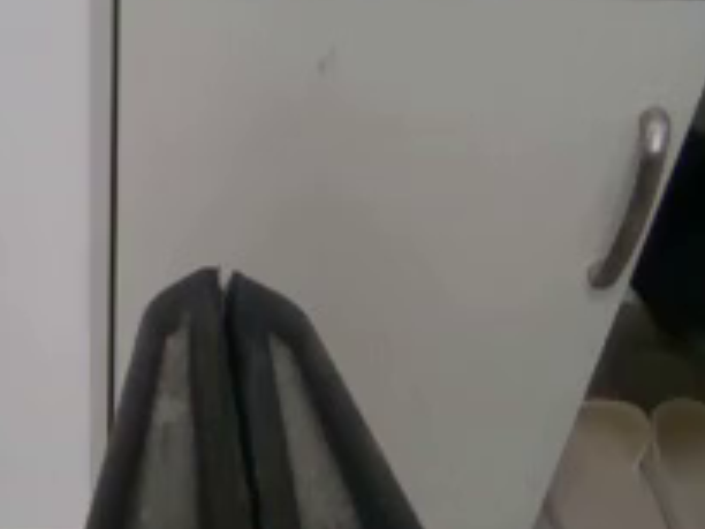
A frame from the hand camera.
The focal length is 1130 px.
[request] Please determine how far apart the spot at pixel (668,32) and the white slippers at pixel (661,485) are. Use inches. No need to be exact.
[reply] The distance is about 15 in.
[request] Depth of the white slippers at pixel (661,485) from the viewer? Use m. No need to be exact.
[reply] 0.74 m from the camera.
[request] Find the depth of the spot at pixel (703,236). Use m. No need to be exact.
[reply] Its depth is about 0.61 m.
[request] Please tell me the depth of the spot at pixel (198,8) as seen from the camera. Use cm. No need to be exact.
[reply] About 40 cm from the camera.
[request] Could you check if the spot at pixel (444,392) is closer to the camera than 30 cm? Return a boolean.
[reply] False
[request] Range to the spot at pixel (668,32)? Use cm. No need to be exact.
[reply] About 44 cm from the camera.
